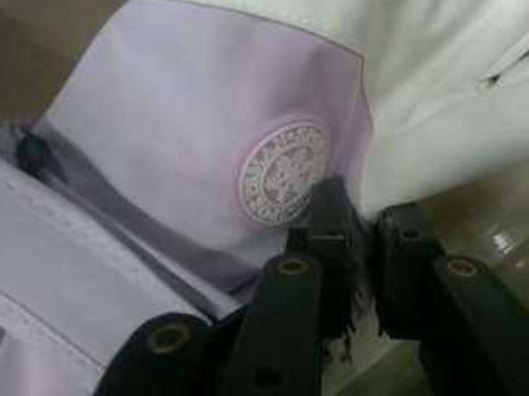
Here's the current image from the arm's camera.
<question>Estimate the camera's range to the snowflake badge at (287, 162). (in inches)</question>
<answer>3.5 inches.</answer>
<question>Give the true size of the snowflake badge at (287, 162) along its longest axis. (in inches)</question>
<answer>1.1 inches.</answer>
